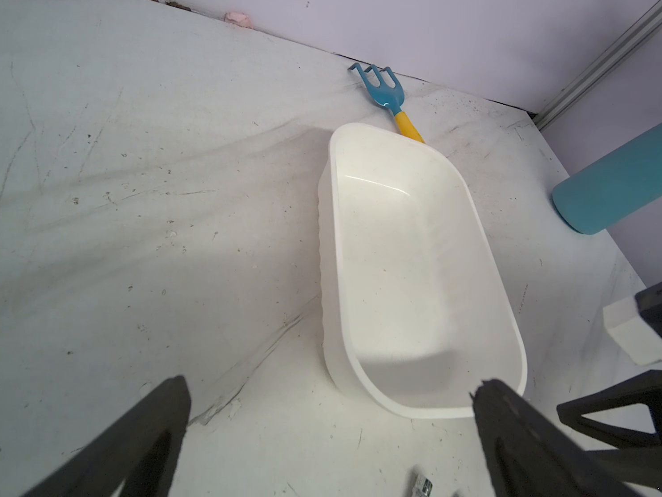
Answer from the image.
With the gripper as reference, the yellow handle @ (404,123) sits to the right.
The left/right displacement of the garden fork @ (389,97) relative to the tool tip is 79 mm right.
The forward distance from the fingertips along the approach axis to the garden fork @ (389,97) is 418 mm.
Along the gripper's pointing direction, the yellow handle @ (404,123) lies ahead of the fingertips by 386 mm.
